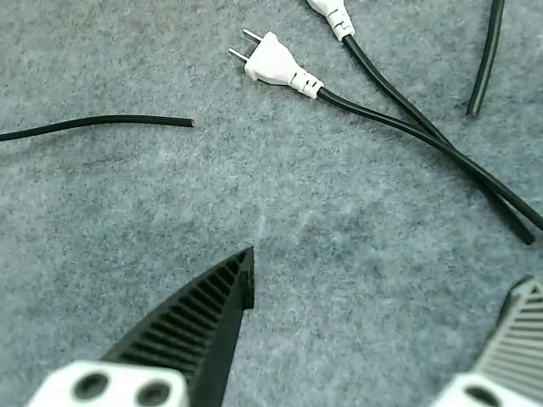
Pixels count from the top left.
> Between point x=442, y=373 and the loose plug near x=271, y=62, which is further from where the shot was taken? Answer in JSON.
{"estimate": "loose plug near x=271, y=62"}
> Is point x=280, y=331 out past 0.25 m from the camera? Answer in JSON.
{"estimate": false}
